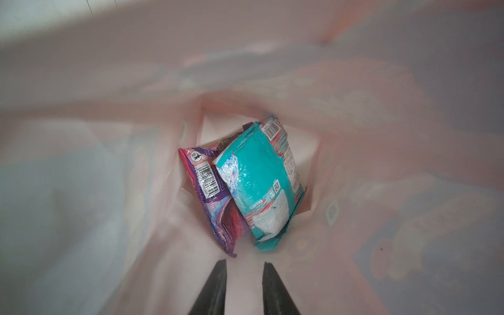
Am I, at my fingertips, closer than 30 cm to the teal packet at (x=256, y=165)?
yes
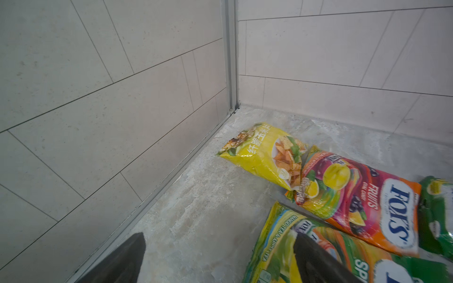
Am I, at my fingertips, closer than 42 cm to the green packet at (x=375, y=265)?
yes
